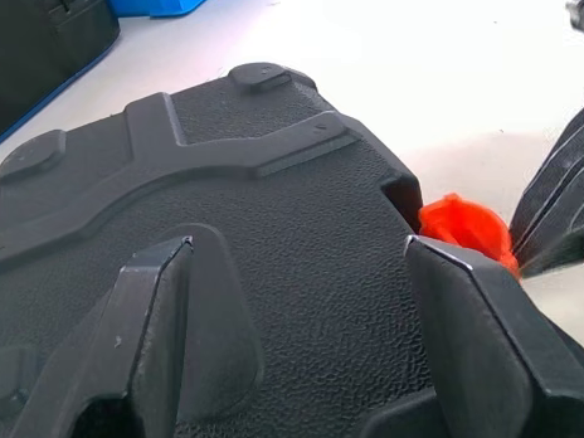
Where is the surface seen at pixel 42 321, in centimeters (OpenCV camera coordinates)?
(-6.9, 2.9, 13.3)

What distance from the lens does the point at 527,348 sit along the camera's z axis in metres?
0.064

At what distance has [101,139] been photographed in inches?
7.66

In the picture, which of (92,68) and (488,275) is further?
(92,68)

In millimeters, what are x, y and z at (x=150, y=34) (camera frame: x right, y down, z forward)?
(-130, -169, 451)

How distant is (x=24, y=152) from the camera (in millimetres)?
194

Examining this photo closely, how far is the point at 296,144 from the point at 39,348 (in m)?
0.096

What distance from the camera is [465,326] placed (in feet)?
0.253

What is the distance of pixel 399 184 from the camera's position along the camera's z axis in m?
0.144

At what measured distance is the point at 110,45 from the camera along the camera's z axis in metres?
0.440

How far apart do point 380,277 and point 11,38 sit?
354 millimetres

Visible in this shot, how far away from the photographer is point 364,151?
0.154 meters

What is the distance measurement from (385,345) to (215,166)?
8.2cm

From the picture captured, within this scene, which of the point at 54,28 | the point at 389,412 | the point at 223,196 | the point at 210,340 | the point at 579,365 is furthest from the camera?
the point at 54,28

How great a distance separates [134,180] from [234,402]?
0.296 ft

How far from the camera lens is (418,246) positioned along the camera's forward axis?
0.106 metres

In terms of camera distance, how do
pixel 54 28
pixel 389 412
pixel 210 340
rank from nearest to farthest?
1. pixel 389 412
2. pixel 210 340
3. pixel 54 28

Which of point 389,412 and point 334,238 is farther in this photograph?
point 334,238

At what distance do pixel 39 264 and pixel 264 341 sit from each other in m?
0.081

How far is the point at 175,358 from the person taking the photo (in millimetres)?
88

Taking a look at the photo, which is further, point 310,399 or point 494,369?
point 310,399

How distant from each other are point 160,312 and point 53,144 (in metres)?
0.151

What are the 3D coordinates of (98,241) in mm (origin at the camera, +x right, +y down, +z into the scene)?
(-60, 7, 150)
